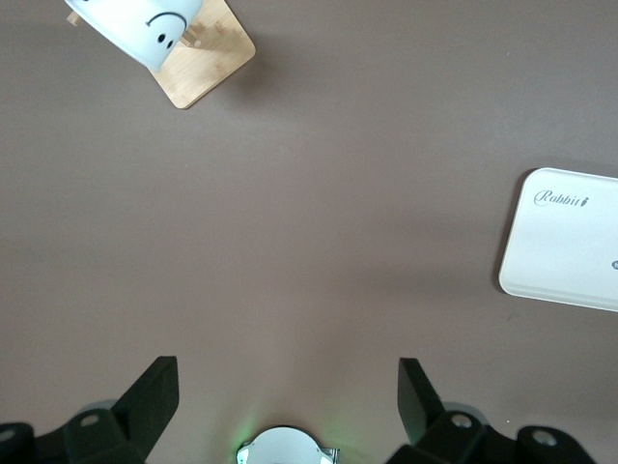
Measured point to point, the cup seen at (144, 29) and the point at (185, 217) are 36.1 cm apart.
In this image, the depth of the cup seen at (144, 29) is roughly 33.3 cm.
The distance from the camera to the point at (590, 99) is 58.8 cm.
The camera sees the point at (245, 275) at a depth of 66.9 cm.
